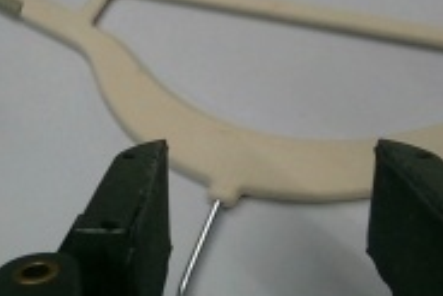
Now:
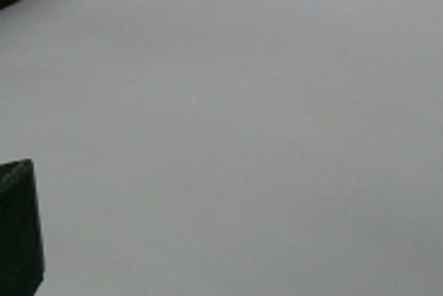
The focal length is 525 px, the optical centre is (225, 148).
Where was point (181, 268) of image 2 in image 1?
out of view
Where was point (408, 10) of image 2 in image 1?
out of view
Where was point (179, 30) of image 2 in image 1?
out of view
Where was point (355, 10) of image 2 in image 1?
out of view
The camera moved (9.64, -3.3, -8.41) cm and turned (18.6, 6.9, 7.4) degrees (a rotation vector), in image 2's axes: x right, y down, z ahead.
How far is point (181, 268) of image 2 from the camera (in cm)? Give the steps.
Match in image 1: out of view, so can't triangulate
Depth by eye ≈ 23.6 cm
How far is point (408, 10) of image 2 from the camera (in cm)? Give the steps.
Match in image 1: out of view, so can't triangulate
Depth by eye ≈ 38.2 cm
